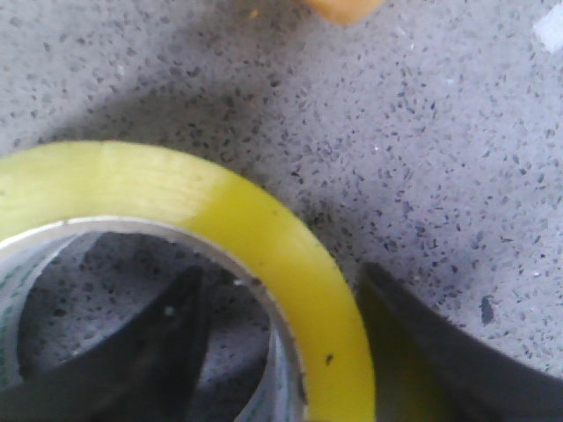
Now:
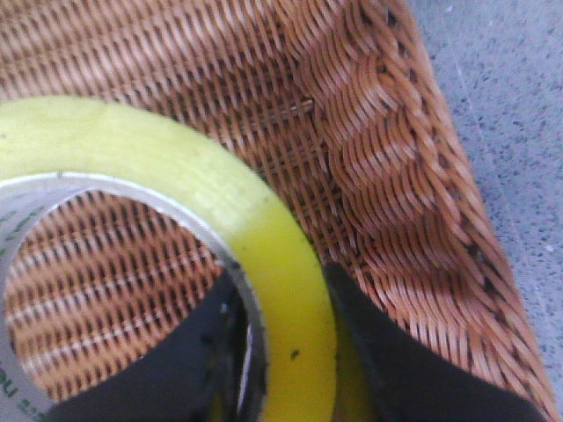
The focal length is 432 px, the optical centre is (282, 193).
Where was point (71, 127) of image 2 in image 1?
moved
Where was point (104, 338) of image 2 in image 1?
out of view
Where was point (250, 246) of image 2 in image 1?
moved
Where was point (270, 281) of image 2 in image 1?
moved
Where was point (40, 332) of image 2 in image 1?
out of view
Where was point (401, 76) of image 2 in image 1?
out of view
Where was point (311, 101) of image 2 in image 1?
out of view
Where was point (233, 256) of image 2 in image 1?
moved
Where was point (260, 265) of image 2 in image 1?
moved
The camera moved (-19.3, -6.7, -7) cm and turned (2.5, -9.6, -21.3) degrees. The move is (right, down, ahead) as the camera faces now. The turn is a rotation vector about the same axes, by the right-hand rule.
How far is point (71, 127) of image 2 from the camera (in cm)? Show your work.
In image 1: it moved, so can't triangulate
Depth by eye: about 8.4 cm
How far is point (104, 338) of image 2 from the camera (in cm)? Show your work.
In image 1: out of view, so can't triangulate
Depth by eye: about 20.7 cm
